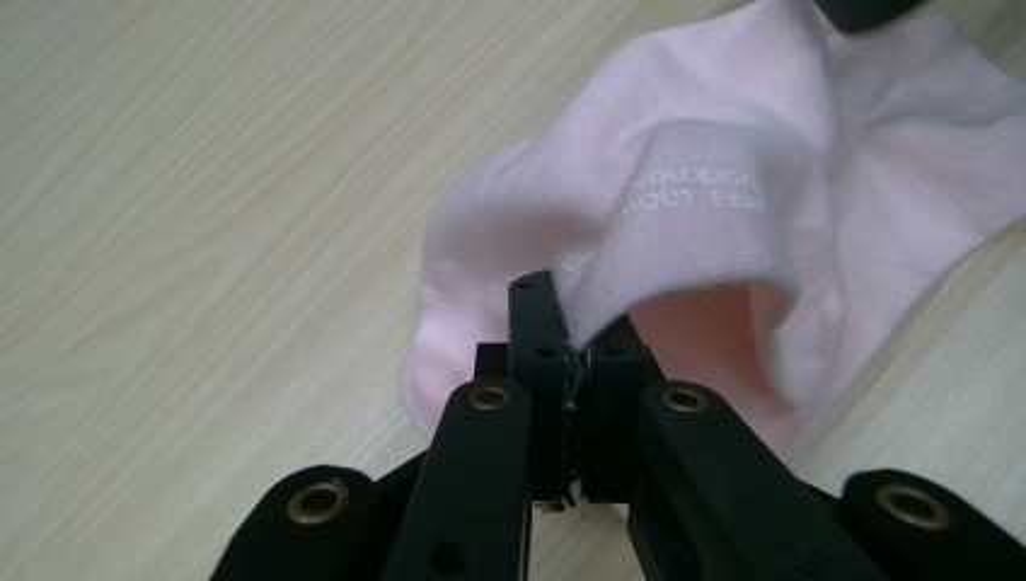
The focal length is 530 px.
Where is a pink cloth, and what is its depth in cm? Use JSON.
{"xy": [775, 165], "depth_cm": 9.6}
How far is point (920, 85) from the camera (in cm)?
16.5
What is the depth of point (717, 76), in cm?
9.9
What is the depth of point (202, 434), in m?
0.176
